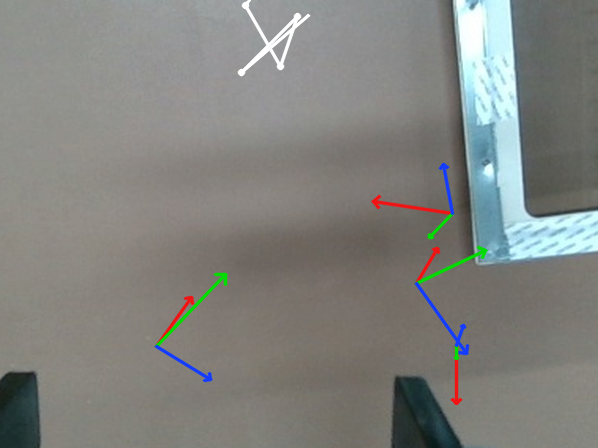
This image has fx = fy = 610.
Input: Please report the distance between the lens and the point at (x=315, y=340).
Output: 0.56 m
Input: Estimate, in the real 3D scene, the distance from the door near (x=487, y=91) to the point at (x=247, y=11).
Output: 0.20 m
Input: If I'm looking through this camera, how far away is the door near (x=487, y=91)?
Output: 0.46 m
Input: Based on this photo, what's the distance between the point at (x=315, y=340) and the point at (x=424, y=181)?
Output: 0.17 m
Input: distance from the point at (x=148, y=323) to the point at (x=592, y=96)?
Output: 0.43 m
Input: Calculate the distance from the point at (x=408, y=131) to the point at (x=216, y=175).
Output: 0.17 m
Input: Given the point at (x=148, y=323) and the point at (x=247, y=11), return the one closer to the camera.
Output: the point at (x=247, y=11)
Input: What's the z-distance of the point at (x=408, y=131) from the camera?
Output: 0.51 m
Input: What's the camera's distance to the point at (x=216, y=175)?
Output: 0.51 m
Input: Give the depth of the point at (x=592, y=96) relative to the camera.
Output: 0.50 m
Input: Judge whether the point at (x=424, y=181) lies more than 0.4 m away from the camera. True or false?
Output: true
